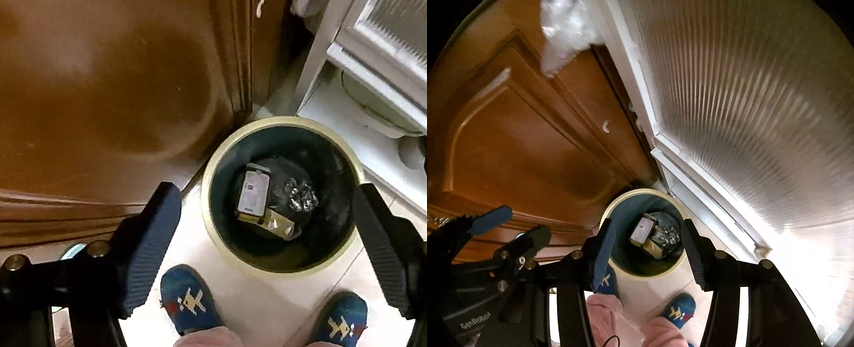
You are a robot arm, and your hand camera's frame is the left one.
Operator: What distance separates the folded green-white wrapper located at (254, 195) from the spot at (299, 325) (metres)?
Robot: roughly 0.344 metres
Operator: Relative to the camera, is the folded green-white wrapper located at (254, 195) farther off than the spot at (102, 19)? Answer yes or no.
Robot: yes
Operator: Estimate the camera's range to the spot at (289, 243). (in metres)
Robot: roughly 0.612 metres
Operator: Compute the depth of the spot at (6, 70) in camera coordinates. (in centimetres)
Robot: roughly 10.3 centimetres
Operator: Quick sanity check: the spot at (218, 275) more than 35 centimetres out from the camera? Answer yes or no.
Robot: yes
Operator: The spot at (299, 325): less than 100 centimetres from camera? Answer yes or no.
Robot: yes
